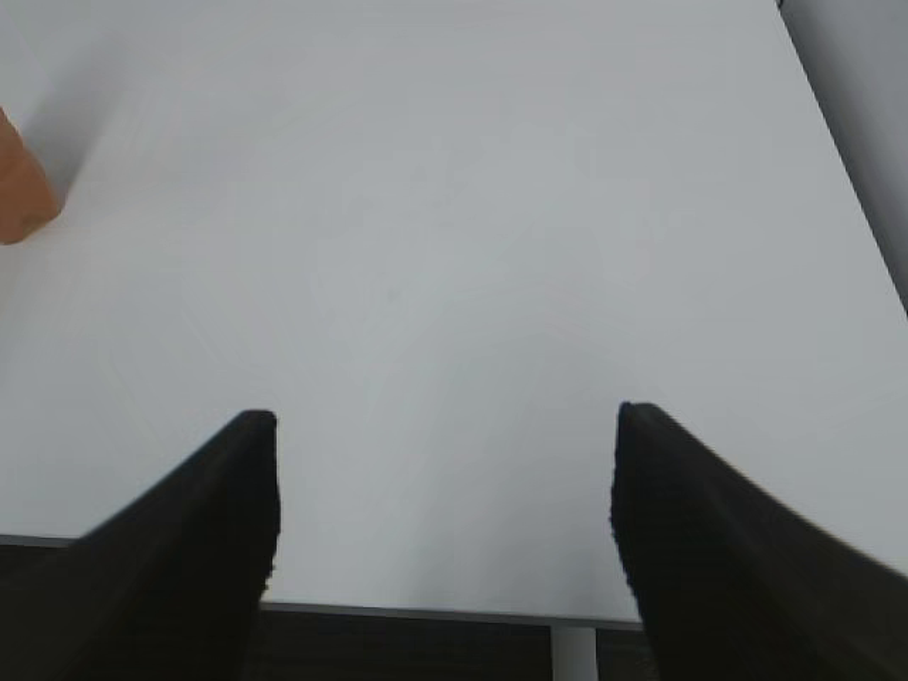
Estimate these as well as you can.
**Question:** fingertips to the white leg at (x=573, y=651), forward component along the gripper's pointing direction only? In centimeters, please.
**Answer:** It's 14.6 cm.

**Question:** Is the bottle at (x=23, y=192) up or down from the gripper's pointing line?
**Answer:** To aim directly at the bottle at (x=23, y=192), the end effector must shift, in its own frame, down.

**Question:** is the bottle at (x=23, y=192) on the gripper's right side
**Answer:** No.

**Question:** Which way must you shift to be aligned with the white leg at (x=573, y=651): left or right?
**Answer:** Easy: right.

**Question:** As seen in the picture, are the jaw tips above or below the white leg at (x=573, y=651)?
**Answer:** In the picture, the jaw tips are above the white leg at (x=573, y=651).

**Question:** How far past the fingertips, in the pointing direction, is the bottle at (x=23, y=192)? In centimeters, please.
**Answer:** 29.4 cm forward.

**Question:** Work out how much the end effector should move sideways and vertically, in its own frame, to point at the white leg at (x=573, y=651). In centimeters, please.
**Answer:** It's 6.3 cm right and 22.3 cm down in the gripper's frame.

